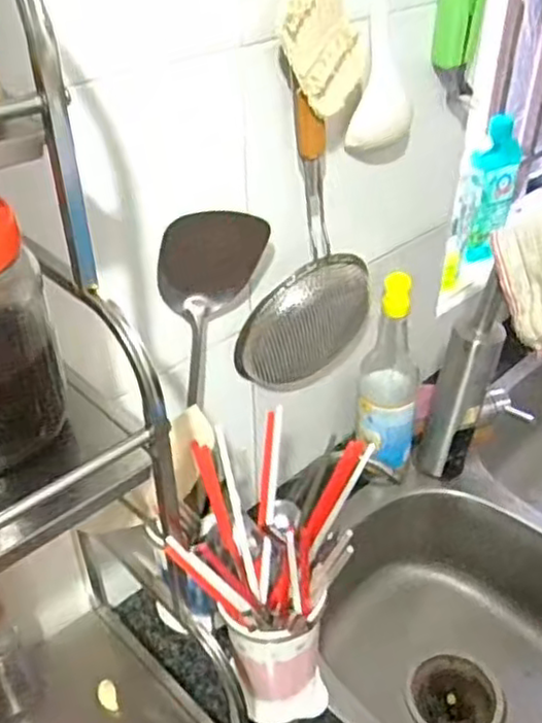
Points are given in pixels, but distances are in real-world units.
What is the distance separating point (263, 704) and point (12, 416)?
0.380 meters

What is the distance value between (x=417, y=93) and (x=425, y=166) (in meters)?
0.090

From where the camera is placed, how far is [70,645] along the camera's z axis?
2.164 ft

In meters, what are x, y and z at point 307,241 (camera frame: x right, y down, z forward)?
(0.033, -0.109, 0.645)

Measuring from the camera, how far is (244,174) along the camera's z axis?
0.603 metres

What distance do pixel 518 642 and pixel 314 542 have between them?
44.8 cm

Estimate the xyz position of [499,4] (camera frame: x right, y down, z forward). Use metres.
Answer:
(0.305, -0.476, 0.950)

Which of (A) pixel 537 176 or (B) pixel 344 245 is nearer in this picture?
(B) pixel 344 245

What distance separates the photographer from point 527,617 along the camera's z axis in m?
0.850

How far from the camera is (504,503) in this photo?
0.853 meters

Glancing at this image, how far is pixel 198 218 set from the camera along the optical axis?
552 millimetres

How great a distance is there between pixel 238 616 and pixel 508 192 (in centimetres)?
75.0

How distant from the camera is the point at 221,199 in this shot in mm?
613

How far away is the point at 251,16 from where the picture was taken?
0.535 metres

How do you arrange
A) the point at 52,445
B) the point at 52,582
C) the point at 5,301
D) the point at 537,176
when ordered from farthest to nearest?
the point at 537,176, the point at 52,582, the point at 52,445, the point at 5,301

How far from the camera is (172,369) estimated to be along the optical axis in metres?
0.634

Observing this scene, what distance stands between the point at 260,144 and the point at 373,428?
359 millimetres

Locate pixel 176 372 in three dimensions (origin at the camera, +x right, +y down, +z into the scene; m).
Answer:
(-0.084, 0.010, 0.638)

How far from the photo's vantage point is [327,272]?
0.659 meters

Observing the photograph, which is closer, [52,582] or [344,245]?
[52,582]

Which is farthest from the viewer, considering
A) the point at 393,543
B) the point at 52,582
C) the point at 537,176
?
the point at 537,176

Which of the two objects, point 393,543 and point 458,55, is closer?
point 458,55

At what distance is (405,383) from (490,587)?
0.292m
